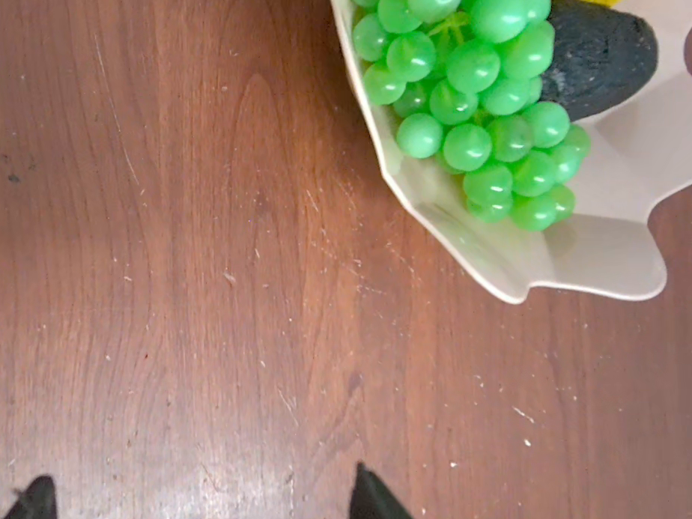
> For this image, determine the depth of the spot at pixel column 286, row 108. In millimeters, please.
Its depth is about 234 millimeters.
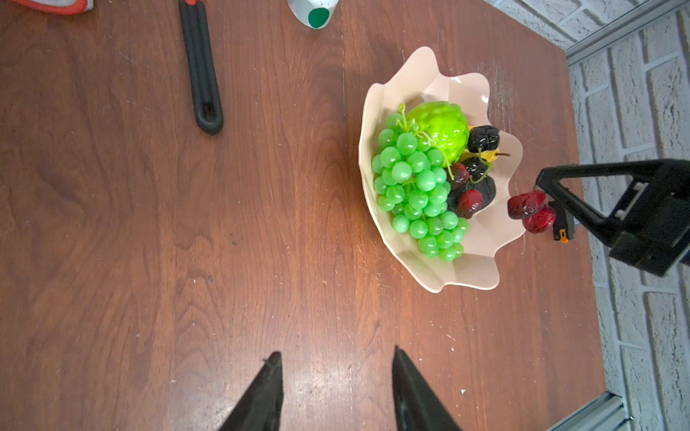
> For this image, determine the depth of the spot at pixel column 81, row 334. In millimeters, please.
Its depth is about 175 millimeters.
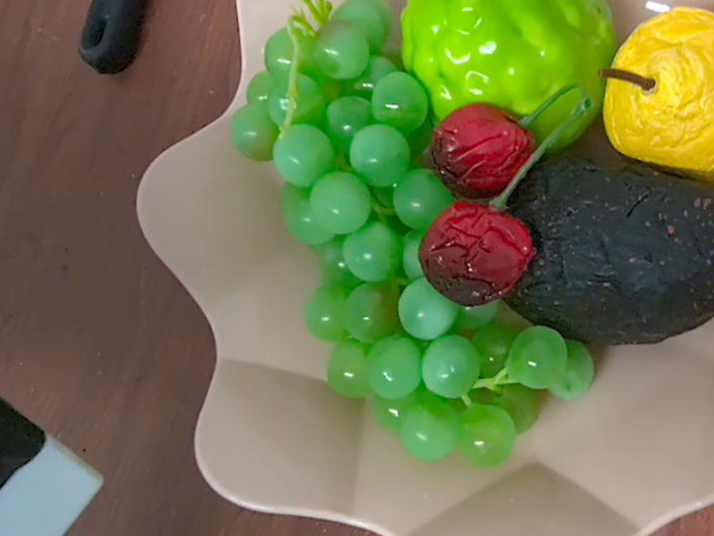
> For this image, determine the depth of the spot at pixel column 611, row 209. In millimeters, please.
Its depth is about 191 millimeters.
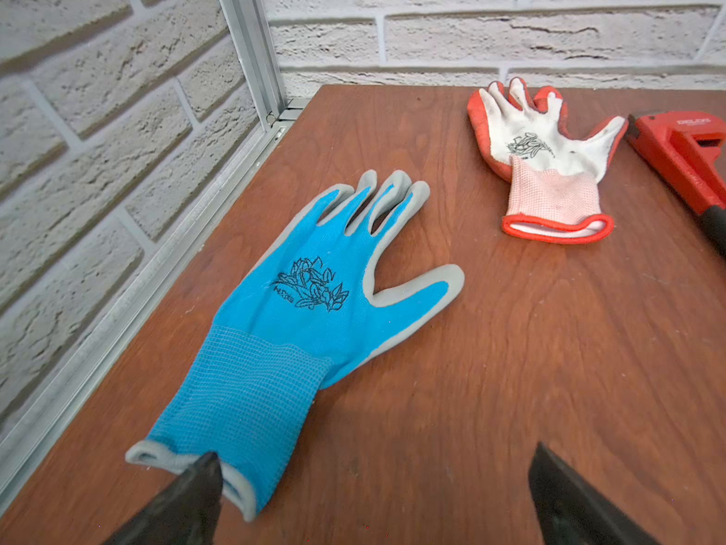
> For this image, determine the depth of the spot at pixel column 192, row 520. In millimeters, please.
Its depth is about 78 millimeters.
